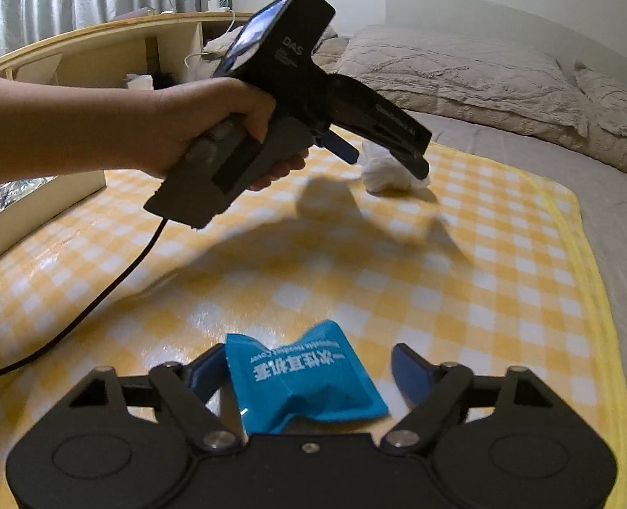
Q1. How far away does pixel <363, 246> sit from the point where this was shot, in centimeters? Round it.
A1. Close to 24 cm.

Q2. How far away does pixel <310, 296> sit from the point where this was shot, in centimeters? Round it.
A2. Close to 19 cm.

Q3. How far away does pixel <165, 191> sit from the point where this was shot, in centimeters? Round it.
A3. Close to 17 cm.

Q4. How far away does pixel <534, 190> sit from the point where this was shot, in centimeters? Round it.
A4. Close to 33 cm.

